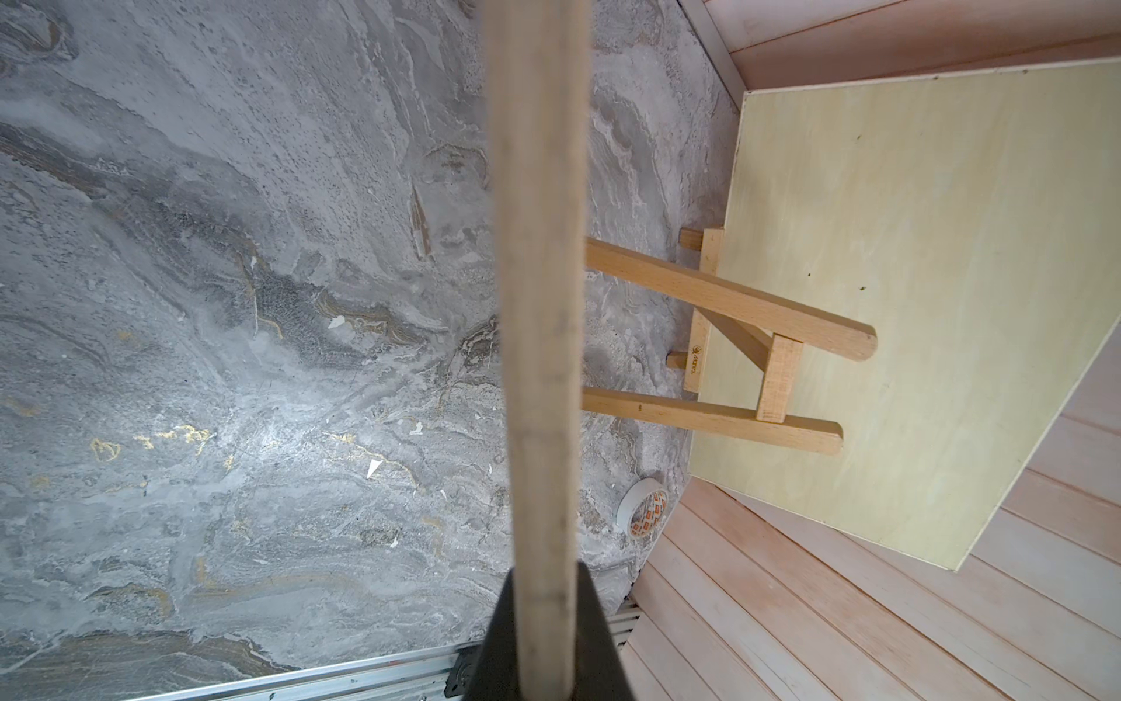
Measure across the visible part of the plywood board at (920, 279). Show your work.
Actual size ≈ 43.4 cm
Edges: (882, 544), (951, 76)
Size in pixels = √((951 - 882)² + (544 - 76)²) = 473 px
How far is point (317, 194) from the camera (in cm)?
26.5
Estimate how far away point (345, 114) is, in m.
0.258
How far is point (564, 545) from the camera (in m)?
0.059
